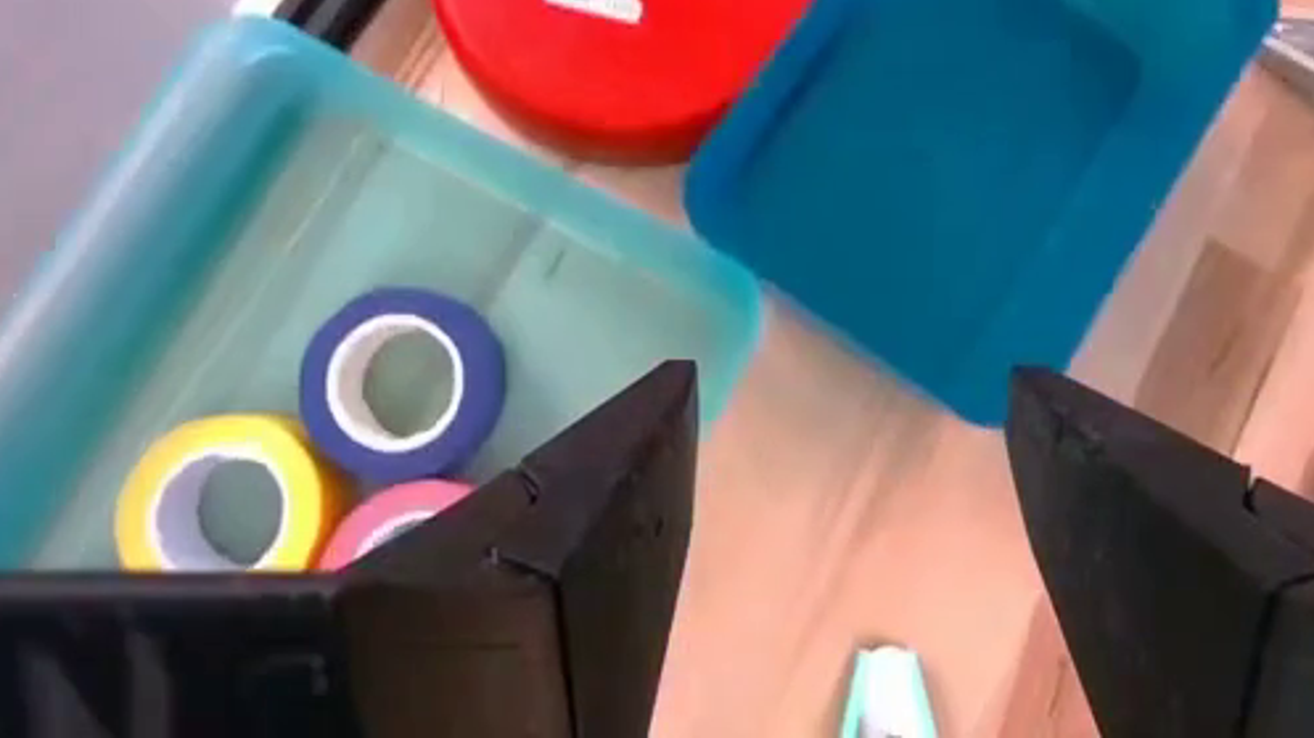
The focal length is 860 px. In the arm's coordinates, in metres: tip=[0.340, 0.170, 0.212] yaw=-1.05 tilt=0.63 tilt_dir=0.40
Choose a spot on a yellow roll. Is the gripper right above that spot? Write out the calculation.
Yellow roll: pixel (159, 535)
Spot straight below the gripper: (764, 477)
Gap right in the image ≈ -0.188 m
Gap up in the image ≈ -0.019 m
Image right, in the arm's axes = (cos(yaw), sin(yaw)) = (cos(-1.05), sin(-1.05)) = (0.498, -0.867)
Image up, in the arm's axes = (-sin(yaw), cos(yaw)) = (0.867, 0.498)
Move = gap right × image right + gap up × image up = -0.188 × (0.498, -0.867) + (-0.019) × (0.867, 0.498) = (-0.110, 0.154) m
Goal = tip + move = (0.340, 0.170) + (-0.110, 0.154) = (0.230, 0.324) m
Distance to move = √((-0.110)² + 0.154²) = 0.189 m
Lined up (within 0.02 m)? 0.189 ≥ 0.02, so no
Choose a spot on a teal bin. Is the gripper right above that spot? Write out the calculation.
Teal bin: pixel (302, 191)
Spot straight below the gripper: (764, 477)
Gap right in the image ≈ -0.166 m
Gap up in the image ≈ 0.098 m
Image right, in the arm's axes = (cos(yaw), sin(yaw)) = (cos(-1.05), sin(-1.05)) = (0.498, -0.867)
Image up, in the arm's axes = (-sin(yaw), cos(yaw)) = (0.867, 0.498)
Move = gap right × image right + gap up × image up = -0.166 × (0.498, -0.867) + 0.098 × (0.867, 0.498) = (0.002, 0.193) m
Goal = tip + move = (0.340, 0.170) + (0.002, 0.193) = (0.342, 0.363) m
Distance to move = √(0.002² + 0.193²) = 0.193 m
Lined up (within 0.02 m)? 0.193 ≥ 0.02, so no
